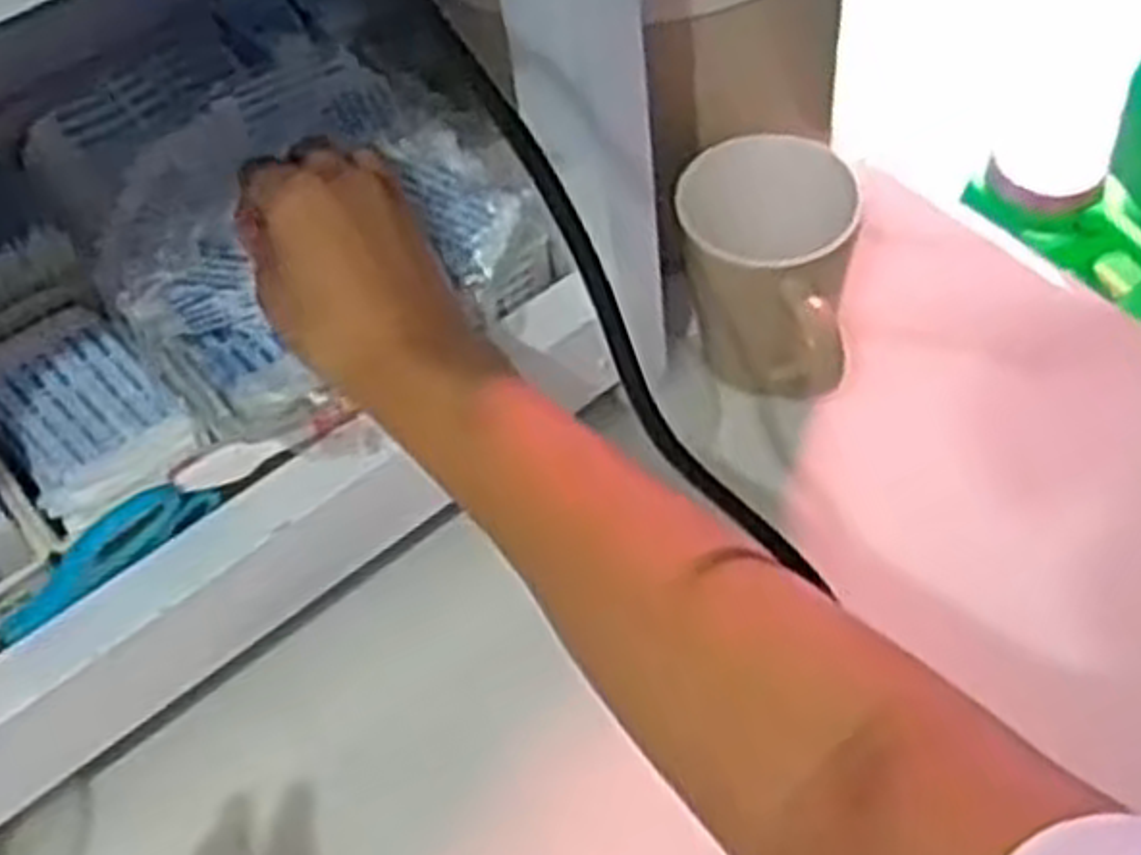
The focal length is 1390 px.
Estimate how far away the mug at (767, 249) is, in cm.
61.6
